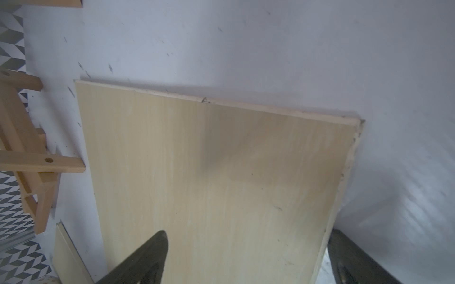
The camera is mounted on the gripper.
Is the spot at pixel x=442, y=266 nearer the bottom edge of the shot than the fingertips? yes
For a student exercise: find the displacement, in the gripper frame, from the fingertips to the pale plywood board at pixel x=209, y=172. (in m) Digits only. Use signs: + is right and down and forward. -0.022, -0.018, 0.035
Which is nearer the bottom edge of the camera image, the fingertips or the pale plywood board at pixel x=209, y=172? the fingertips
